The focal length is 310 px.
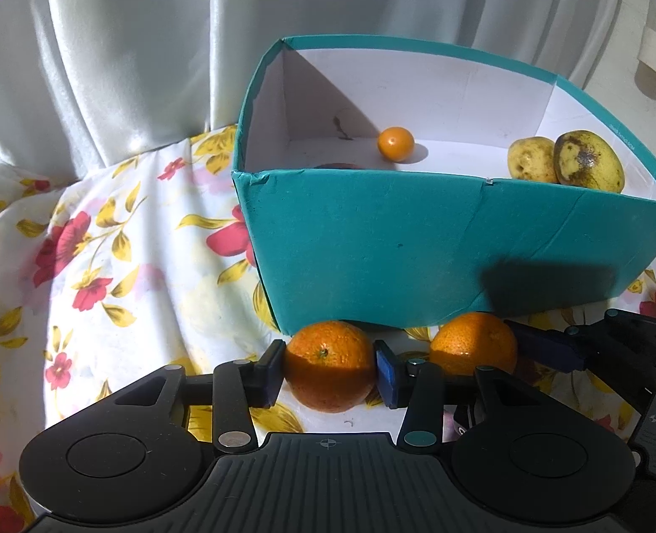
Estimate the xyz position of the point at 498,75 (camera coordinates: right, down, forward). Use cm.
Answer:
(16.5, -18.5, 23.0)

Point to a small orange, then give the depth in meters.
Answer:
(395, 144), 0.250 meters

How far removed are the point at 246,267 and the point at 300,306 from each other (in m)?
0.071

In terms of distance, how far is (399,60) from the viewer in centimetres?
22.7

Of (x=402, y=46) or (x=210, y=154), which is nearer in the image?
(x=402, y=46)

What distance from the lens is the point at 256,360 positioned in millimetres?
160

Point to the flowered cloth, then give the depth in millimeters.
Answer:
(116, 264), 203 millimeters

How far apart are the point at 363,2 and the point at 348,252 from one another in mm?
323

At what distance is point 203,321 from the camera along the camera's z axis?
175mm

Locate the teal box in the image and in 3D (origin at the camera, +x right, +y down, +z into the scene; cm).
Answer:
(410,247), at (3.0, -0.7, 11.1)

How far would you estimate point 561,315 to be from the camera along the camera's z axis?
0.573 ft

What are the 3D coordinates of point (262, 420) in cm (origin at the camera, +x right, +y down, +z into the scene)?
(-3.2, 7.6, 14.1)

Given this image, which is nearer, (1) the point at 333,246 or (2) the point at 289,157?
(1) the point at 333,246

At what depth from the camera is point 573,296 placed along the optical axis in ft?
0.531

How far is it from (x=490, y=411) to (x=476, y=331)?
0.228ft

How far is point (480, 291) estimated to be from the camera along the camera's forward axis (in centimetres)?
14.1

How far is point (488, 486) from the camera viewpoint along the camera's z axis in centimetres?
4.2

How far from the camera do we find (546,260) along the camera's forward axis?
0.409 ft

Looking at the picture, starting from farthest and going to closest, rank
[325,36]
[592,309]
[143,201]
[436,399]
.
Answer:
[143,201]
[325,36]
[592,309]
[436,399]

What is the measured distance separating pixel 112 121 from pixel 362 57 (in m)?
0.256
